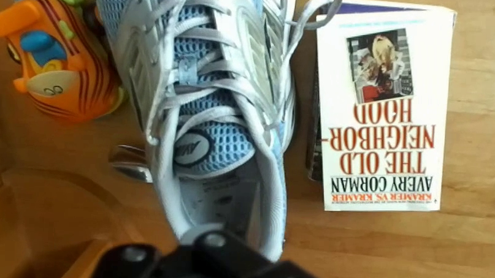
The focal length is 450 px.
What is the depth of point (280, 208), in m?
0.27
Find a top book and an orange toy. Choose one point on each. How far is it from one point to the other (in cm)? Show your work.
Top book: at (384, 117), depth ≈ 38.1 cm
Orange toy: at (80, 75), depth ≈ 38.6 cm
Offset across the image ≈ 26.3 cm
Depth offset = 38.6 - 38.1 = 0.5 cm
Straight-line distance = sqrt(offset across the image^2 + depth offset^2) = sqrt(26.3^2 + 0.5^2) = 26.3 cm
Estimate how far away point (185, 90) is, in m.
0.23
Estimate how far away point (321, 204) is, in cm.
47.7
